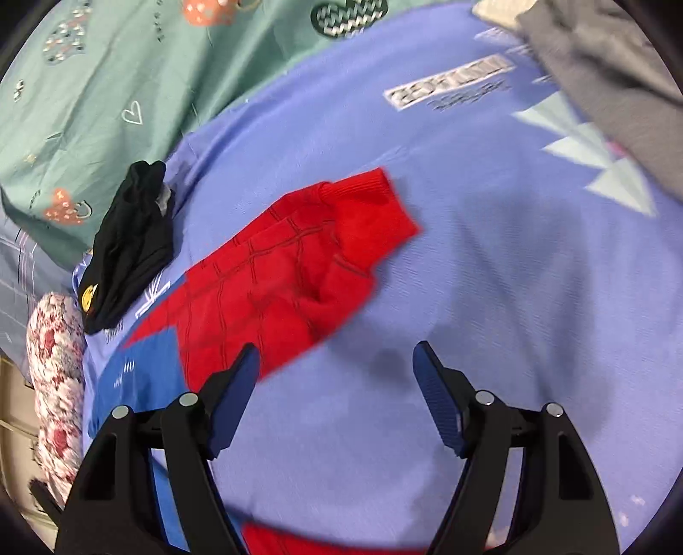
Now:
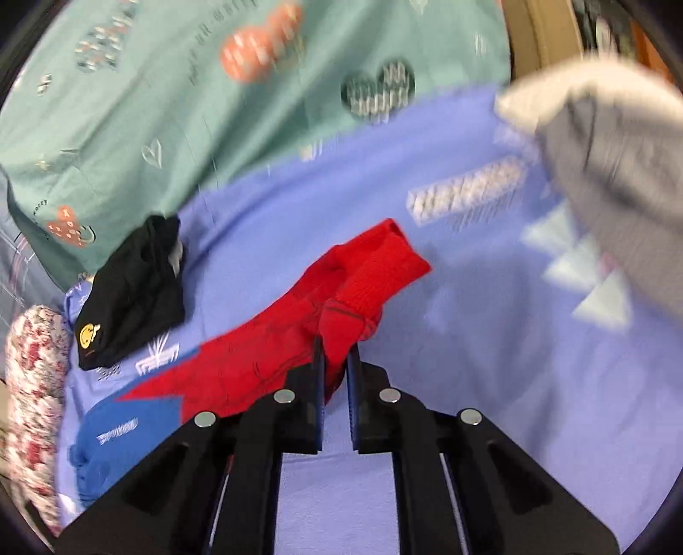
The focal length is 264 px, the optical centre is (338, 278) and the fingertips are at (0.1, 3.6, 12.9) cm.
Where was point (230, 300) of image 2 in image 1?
[214, 223]
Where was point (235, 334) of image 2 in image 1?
[218, 254]
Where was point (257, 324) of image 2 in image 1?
[238, 243]
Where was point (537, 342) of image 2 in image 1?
[554, 235]
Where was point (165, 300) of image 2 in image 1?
[153, 239]
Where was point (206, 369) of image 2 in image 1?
[195, 295]
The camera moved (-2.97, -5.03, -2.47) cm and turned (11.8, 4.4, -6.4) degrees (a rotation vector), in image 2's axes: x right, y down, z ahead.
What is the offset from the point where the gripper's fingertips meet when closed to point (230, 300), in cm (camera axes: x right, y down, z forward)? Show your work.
Match in image 1: (214, 223)
Lens distortion: too large to triangulate
Depth ≈ 29.1 cm
Right of the camera ≈ -12.7 cm
Down from the camera ≈ 2.6 cm
Offset = (right, down, depth) - fingertips = (-12.7, 2.6, 29.1) - (0.1, 3.6, 12.9) = (-12.8, -1.0, 16.2) cm
Between the fingers? no
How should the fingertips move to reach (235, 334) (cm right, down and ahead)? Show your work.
Match in image 1: (218, 254)
Lens distortion: too large to triangulate
Depth ≈ 25.0 cm
Right of the camera ≈ -10.5 cm
Down from the camera ≈ 5.6 cm
Offset = (right, down, depth) - fingertips = (-10.5, 5.6, 25.0) - (0.1, 3.6, 12.9) = (-10.6, 2.0, 12.1) cm
Between the fingers? no
